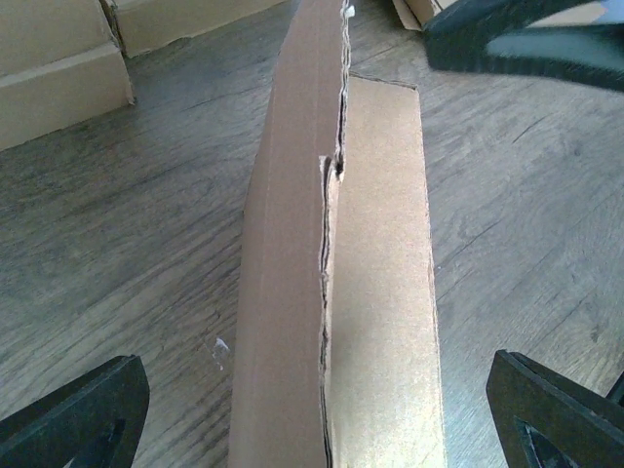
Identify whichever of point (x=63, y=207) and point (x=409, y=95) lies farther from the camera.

Point (x=63, y=207)

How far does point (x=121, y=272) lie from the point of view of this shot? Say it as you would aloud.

Twenty-eight centimetres

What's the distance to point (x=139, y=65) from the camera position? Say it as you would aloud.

Thirty-three centimetres

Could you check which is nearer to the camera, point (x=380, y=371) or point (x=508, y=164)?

Point (x=380, y=371)

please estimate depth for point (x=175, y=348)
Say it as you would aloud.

Twenty-eight centimetres

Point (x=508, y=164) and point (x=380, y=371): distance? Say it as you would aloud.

Thirty-six centimetres

